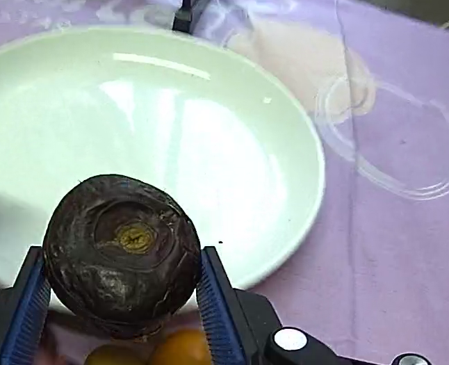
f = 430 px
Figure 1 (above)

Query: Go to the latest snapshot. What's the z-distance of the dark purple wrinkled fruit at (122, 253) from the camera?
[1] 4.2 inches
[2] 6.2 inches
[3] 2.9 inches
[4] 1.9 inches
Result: 1
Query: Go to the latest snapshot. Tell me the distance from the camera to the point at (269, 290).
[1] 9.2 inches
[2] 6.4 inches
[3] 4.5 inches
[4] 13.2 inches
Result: 1
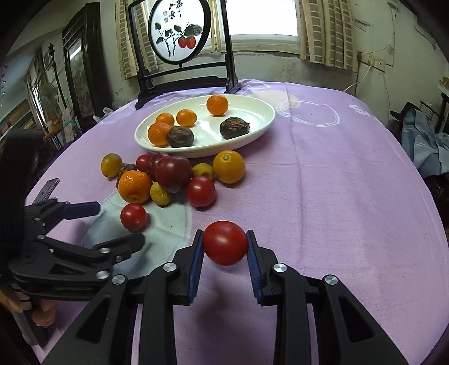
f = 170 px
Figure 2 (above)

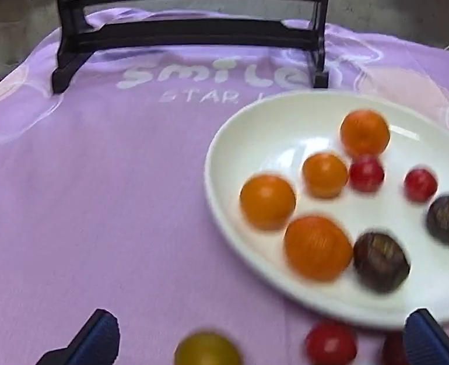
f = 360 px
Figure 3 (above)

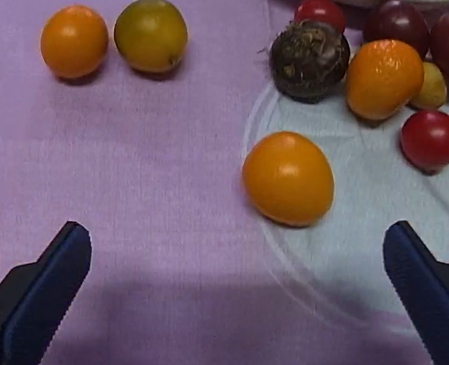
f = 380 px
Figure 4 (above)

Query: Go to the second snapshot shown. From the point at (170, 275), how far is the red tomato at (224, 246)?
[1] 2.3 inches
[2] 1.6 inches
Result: 2
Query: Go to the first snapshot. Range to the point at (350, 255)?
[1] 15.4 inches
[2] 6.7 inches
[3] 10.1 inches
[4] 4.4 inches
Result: 3
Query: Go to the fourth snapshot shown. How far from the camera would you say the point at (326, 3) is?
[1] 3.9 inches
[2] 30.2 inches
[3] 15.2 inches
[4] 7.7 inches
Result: 4
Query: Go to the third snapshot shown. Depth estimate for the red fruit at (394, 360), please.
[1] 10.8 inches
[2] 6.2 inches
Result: 2
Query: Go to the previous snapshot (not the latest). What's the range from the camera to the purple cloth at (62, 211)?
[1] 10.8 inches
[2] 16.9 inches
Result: 1
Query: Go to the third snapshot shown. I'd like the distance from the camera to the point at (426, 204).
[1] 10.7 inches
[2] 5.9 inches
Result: 1
